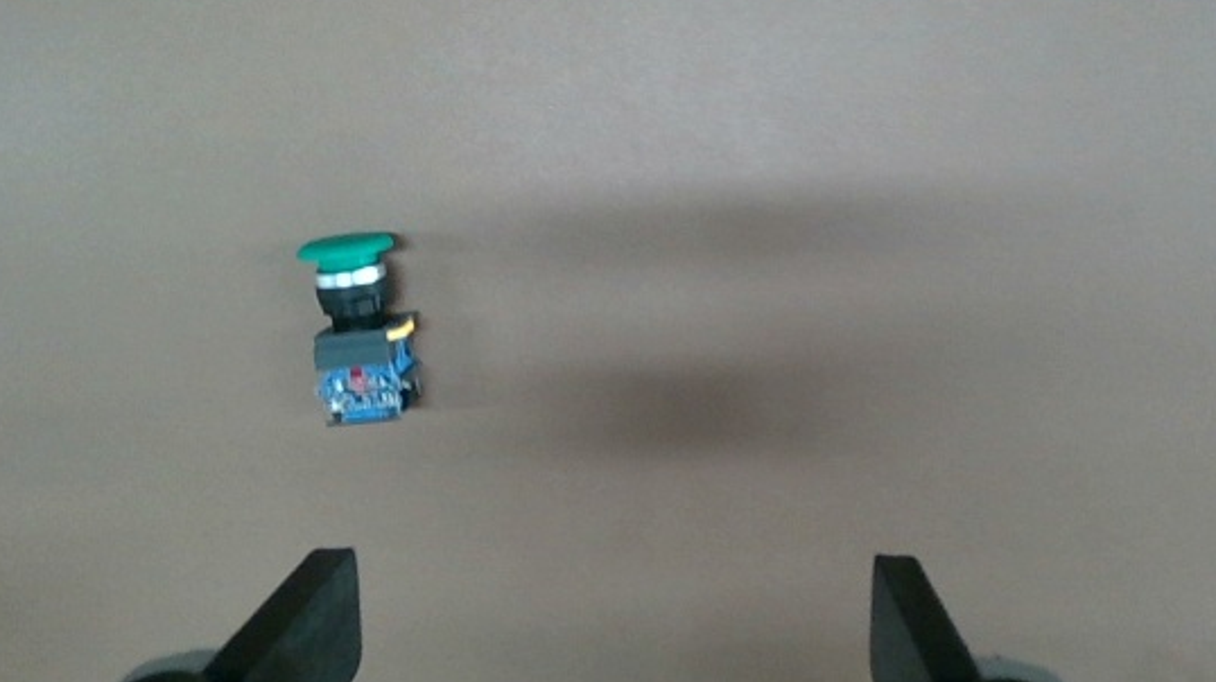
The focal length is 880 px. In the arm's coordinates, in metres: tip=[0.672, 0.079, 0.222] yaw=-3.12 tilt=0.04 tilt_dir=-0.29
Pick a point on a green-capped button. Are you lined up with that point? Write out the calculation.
Green-capped button: at (355, 249)
Going straight down, the gripper lands at: (671, 339)
Gap right in the image ≈ -0.127 m
Gap up in the image ≈ 0.045 m
Image right, in the arm's axes = (cos(yaw), sin(yaw)) = (cos(-3.12), sin(-3.12)) = (-1.000, -0.022)
Image up, in the arm's axes = (-sin(yaw), cos(yaw)) = (0.022, -1.000)
Move = gap right × image right + gap up × image up = -0.127 × (-1.000, -0.022) + 0.045 × (0.022, -1.000) = (0.128, -0.042) m
Target = tip + move = (0.672, 0.079) + (0.128, -0.042) = (0.800, 0.037) m
Length of the move = √(0.128² + (-0.042)²) = 0.135 m
Lined up (within 0.02 m)? 0.135 ≥ 0.02, so no
